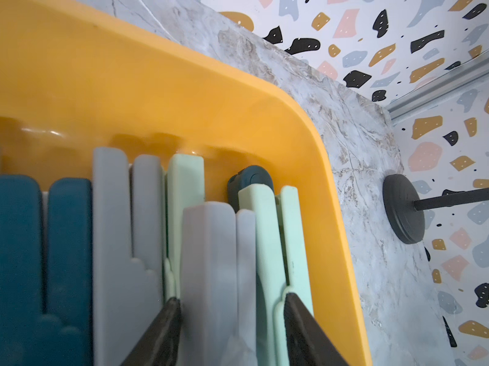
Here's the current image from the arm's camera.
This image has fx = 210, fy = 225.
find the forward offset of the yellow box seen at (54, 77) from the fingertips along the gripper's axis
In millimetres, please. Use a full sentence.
Only counting the approach direction, the yellow box seen at (54, 77) is forward of the fingertip plane by 39 mm.
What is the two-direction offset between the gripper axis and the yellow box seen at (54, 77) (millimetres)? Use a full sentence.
Aligning the claw with the yellow box seen at (54, 77) in the end effector's frame takes 76 mm to the left and 89 mm up.
